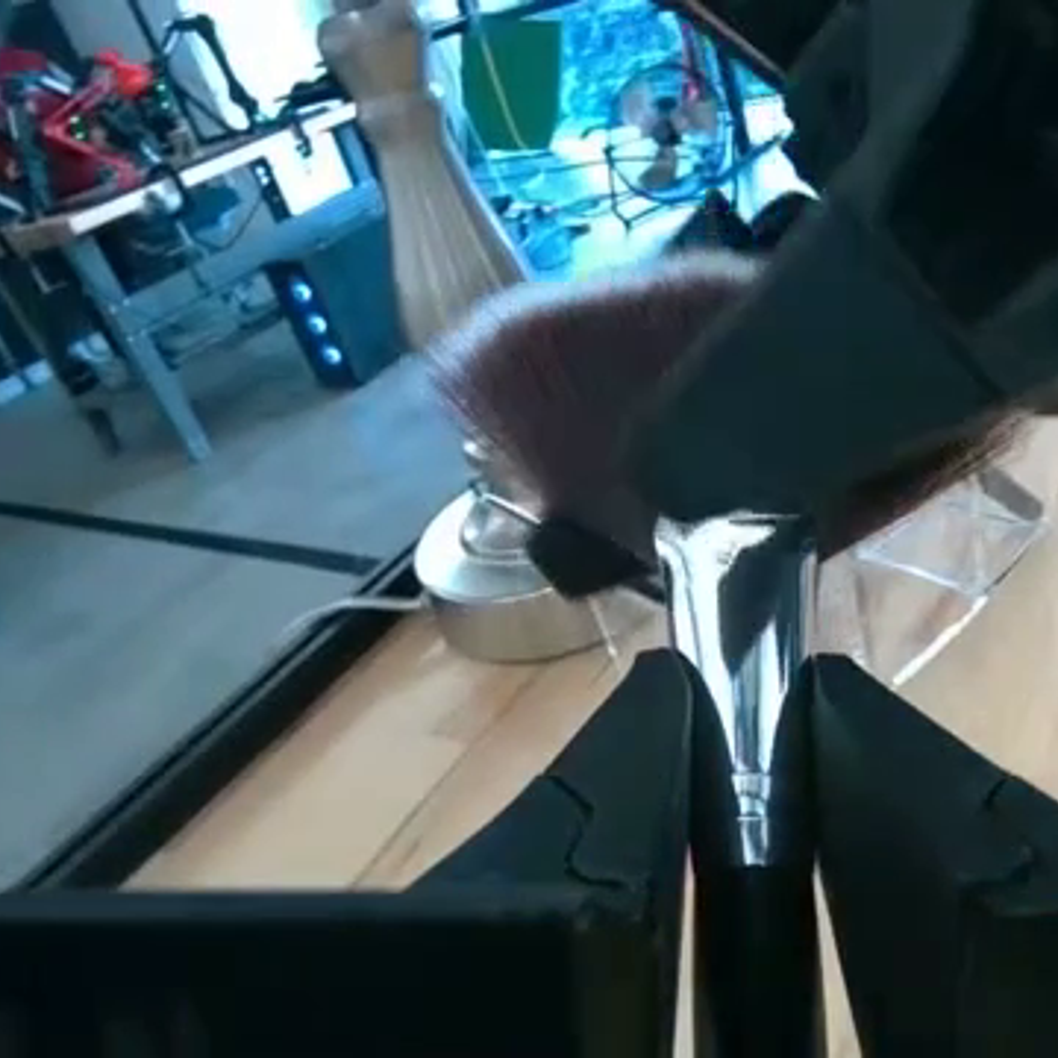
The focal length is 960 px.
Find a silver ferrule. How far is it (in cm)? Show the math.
Location: (739, 559)
Edge pixels: (736, 515), (736, 865)
Size in pixels = 865 - 515 = 350 px
Physical size ≈ 3.5 cm
Depth = focal length * physical size / size in pixels = 960 * 3.5 / 350 = 9.6 cm
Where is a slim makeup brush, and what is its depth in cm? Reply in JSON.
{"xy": [556, 362], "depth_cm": 12.3}
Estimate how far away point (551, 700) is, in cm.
38.0
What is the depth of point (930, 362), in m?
0.10
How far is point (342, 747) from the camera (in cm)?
38.9
